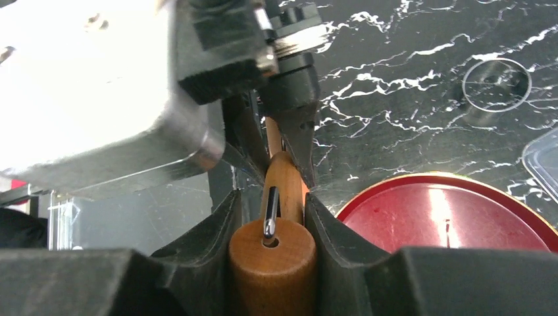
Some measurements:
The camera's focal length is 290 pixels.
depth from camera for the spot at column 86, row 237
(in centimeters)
Its depth is about 62.6 centimeters.

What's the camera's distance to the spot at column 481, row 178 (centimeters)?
Roughly 36.7 centimeters.

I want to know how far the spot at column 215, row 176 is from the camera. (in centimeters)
It's about 52.1 centimeters away.

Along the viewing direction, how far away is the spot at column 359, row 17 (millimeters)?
Roughly 466 millimeters.

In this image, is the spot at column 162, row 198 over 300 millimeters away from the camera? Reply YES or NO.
YES

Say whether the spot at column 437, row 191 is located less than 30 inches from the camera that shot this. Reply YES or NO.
YES

